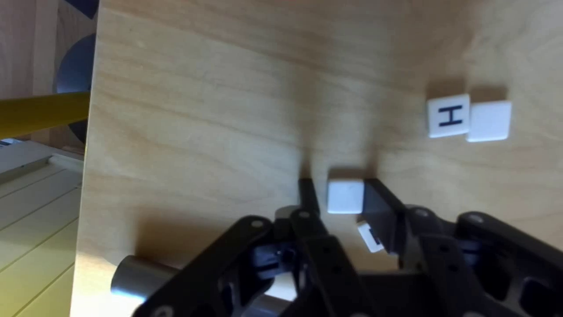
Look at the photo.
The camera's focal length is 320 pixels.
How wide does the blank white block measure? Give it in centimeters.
1.8 cm
